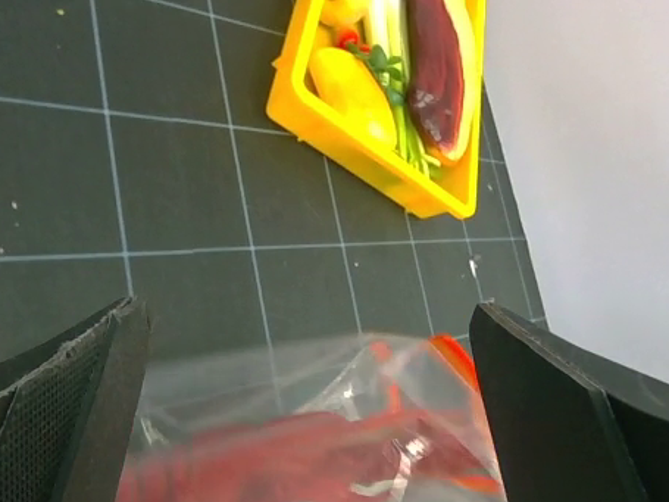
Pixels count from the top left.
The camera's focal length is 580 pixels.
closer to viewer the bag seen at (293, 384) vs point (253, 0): bag seen at (293, 384)
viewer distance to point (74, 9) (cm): 42
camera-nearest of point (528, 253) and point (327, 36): point (327, 36)
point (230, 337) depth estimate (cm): 44
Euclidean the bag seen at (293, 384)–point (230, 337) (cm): 6
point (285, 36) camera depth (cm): 57
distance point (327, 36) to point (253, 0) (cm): 9
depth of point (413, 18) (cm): 64
